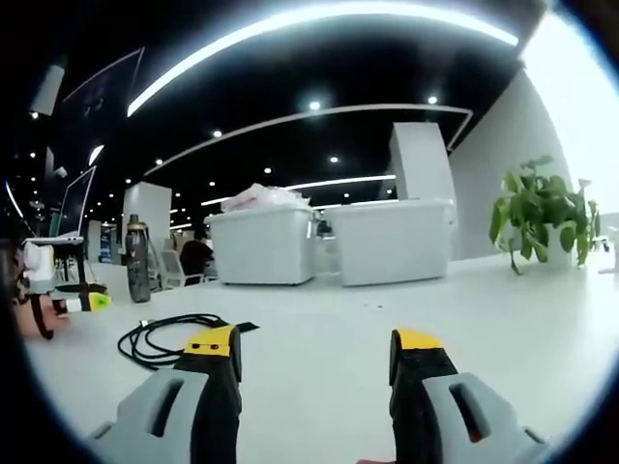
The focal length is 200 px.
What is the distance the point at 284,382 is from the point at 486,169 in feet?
11.605

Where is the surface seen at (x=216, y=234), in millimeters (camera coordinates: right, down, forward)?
(-397, 8, 712)

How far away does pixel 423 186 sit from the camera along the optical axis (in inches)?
94.62

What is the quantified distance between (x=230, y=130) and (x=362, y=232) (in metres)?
3.237

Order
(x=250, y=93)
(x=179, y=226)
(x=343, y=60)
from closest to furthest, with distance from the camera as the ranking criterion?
(x=343, y=60) → (x=250, y=93) → (x=179, y=226)

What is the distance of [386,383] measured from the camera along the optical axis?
5.46 inches

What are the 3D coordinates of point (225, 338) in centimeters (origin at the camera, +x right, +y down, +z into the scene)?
(-5.0, 5.6, 8.9)

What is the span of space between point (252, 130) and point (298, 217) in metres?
2.788

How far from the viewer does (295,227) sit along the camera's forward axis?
65.6 centimetres

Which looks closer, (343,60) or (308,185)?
(343,60)

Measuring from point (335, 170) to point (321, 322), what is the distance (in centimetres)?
476.4

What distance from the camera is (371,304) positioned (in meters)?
0.389

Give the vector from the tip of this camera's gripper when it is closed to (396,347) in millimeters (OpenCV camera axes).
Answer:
(27, 3, -41)

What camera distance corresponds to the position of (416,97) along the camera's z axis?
2.213 metres

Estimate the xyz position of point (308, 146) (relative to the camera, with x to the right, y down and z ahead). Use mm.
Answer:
(-230, -1682, 3742)

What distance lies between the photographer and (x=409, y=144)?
8.117ft

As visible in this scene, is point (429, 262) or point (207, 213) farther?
point (207, 213)

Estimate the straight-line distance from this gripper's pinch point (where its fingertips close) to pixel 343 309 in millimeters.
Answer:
272

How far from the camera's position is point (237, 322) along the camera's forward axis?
0.323 m

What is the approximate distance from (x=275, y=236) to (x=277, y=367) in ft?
1.670

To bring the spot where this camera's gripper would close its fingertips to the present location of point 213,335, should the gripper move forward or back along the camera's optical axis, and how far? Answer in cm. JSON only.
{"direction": "back", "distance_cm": 3.8}

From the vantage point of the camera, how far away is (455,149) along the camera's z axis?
323.6cm

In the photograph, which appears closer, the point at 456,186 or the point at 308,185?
the point at 456,186

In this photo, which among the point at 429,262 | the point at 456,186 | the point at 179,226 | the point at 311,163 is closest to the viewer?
the point at 429,262

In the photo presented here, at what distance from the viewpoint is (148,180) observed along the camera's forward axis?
3.705 meters

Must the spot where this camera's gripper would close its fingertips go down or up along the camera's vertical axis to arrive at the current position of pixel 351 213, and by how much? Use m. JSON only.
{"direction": "up", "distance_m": 0.109}

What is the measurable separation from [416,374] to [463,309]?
0.984 ft
